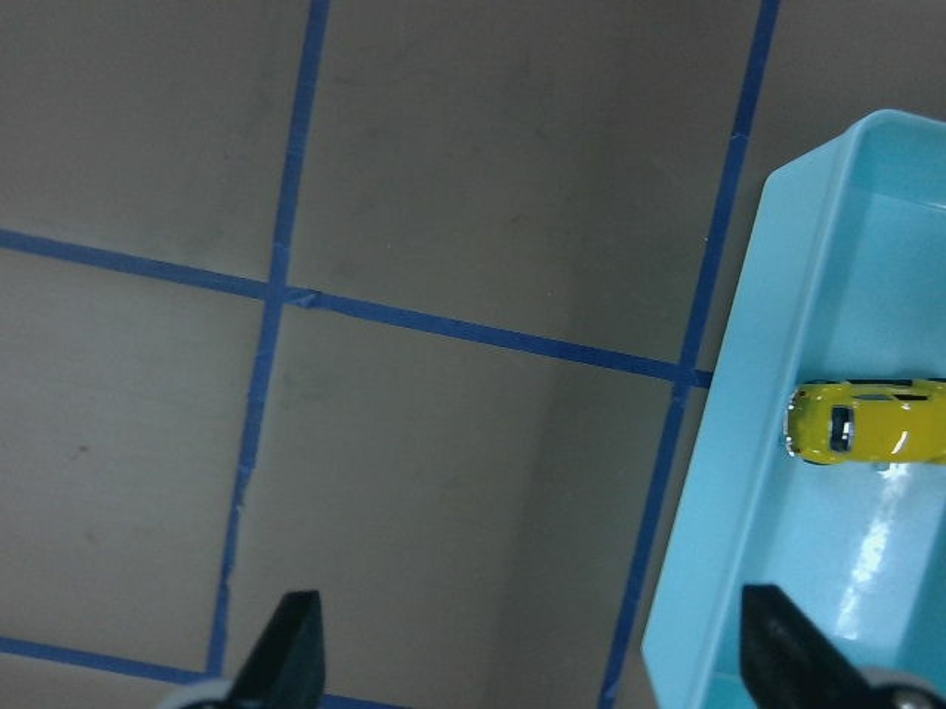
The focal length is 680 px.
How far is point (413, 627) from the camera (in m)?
0.42
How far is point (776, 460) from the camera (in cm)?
40.4
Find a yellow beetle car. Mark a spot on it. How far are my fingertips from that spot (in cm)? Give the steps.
Where the fingertips would meet: at (528, 606), depth ~ 16.0 cm
Yellow beetle car: at (855, 420), depth ~ 36.6 cm
Ahead = object depth - fingertip depth = 36.6 - 16.0 = 20.6 cm
Right of the fingertips ~ 19.0 cm
Down from the fingertips ~ -2.2 cm
Straight-line distance = sqrt(ahead**2 + right**2 + down**2) = sqrt(20.6**2 + 19.0**2 + (-2.2)**2) = 28.1 cm
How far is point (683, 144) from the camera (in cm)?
38.0
